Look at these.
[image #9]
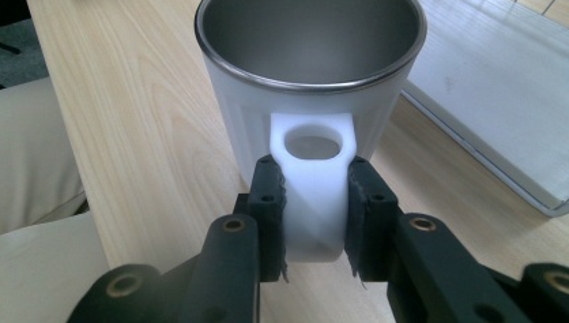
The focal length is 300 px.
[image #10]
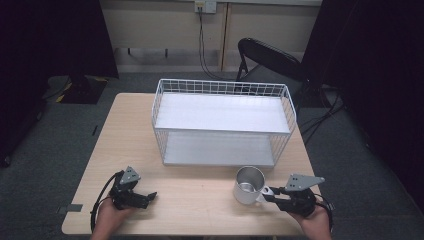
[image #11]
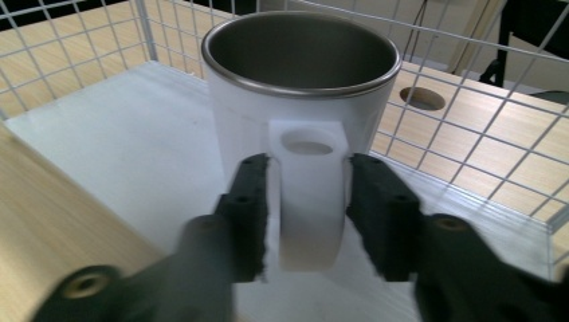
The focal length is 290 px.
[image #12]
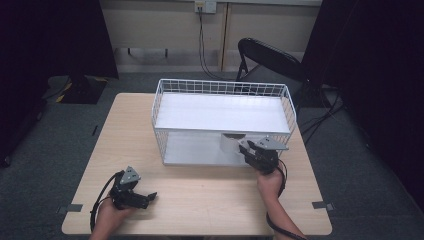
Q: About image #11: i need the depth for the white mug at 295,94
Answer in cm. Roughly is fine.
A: Around 10 centimeters.
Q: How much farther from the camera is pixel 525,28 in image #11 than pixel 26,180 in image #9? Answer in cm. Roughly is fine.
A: 36 centimeters.
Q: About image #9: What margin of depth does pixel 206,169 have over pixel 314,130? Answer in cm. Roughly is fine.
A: Around 10 centimeters.
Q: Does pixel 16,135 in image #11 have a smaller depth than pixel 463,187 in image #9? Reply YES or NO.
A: NO.
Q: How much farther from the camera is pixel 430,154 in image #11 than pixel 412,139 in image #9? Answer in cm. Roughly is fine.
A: 5 centimeters.
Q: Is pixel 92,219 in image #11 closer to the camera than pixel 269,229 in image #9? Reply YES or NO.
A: NO.
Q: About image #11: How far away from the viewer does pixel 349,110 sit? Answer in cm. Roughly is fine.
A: Around 11 centimeters.
